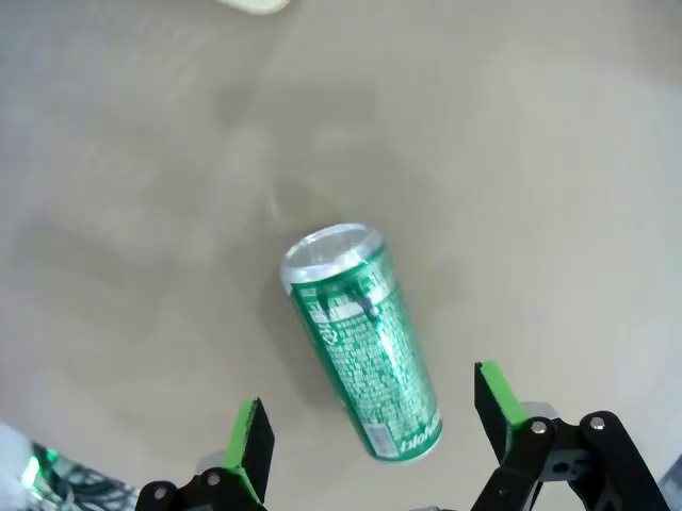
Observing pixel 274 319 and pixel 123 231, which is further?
pixel 274 319

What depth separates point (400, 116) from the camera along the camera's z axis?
192 mm

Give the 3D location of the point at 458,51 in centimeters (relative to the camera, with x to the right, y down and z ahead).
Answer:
(6.4, -11.6, 18.4)

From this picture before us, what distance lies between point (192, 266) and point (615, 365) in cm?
36.3

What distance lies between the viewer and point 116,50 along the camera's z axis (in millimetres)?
155

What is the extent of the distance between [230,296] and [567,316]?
23.9cm

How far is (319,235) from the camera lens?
20.4cm

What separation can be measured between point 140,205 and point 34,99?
0.096 metres

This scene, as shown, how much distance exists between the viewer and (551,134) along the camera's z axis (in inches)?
8.19

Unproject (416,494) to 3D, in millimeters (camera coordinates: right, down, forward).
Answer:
(65, 207, 296)

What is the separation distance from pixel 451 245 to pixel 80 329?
0.770 ft

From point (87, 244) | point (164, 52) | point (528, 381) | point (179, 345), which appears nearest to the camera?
point (164, 52)

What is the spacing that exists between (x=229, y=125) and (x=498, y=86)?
15.0 cm

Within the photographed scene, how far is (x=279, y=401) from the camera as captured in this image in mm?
238

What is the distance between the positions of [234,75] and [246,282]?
0.111 metres

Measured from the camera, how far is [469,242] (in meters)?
0.222

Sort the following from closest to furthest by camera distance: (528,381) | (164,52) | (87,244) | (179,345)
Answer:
(164,52), (87,244), (179,345), (528,381)

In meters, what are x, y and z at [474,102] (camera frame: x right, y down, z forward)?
(0.074, -0.089, 0.195)

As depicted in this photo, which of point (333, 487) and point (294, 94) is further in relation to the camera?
point (333, 487)

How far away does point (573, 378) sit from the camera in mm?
281

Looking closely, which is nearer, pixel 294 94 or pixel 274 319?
pixel 294 94

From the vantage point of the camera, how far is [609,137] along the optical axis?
0.704ft

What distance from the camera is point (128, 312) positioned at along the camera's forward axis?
20.2 cm
